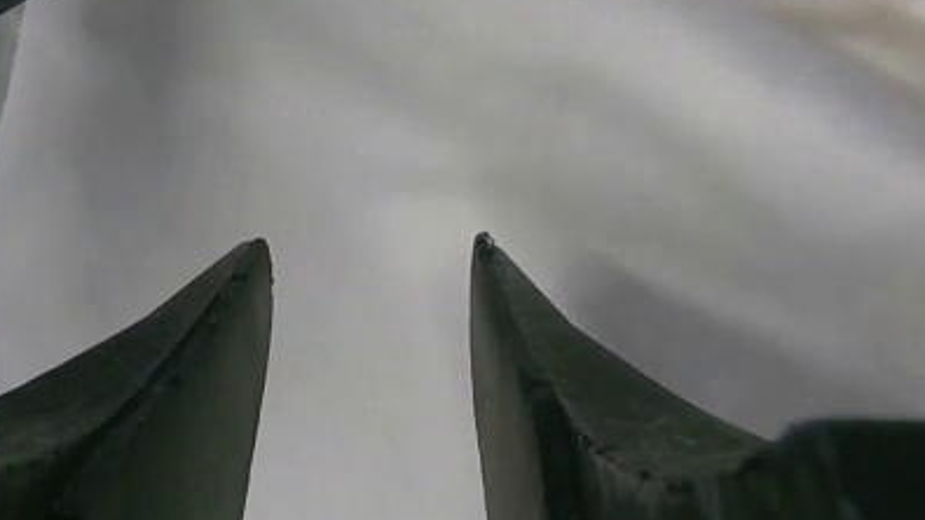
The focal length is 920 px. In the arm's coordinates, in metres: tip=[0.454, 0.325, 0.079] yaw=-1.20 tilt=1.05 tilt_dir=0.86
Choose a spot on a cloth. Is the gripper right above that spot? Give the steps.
Cloth: pixel (659, 19)
Going straight down, the gripper lands at: (525, 241)
Offset right in the image ≈ 0.030 m
Offset up in the image ≈ 0.042 m
Image right, in the arm's axes = (cos(yaw), sin(yaw)) = (cos(-1.20), sin(-1.20)) = (0.362, -0.932)
Image up, in the arm's axes = (-sin(yaw), cos(yaw)) = (0.932, 0.362)
Move = offset right * image right + offset up * image up = 0.030 * (0.362, -0.932) + 0.042 * (0.932, 0.362) = (0.050, -0.013) m
New position = tip + move = (0.454, 0.325) + (0.050, -0.013) = (0.504, 0.312) m
Distance to move = sqrt(0.050^2 + (-0.013)^2) = 0.052 m
Lined up (within 0.02 m)? 0.052 >= 0.02, so no
